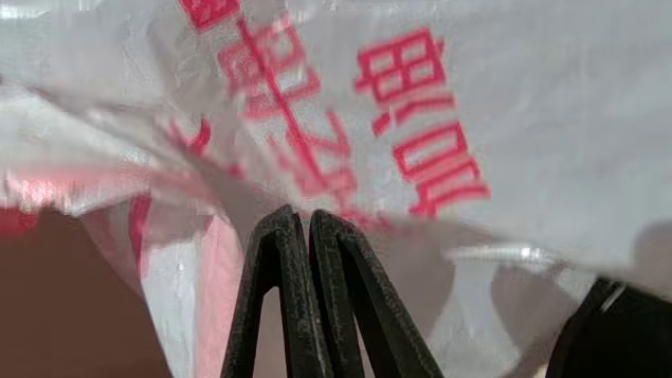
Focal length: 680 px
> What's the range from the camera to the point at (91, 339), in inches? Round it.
About 26 in
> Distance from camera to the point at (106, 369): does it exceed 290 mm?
Yep
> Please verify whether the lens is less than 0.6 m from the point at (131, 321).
Nope
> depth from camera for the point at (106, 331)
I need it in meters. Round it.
About 0.68 m
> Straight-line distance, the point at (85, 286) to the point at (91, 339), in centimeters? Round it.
About 6 cm
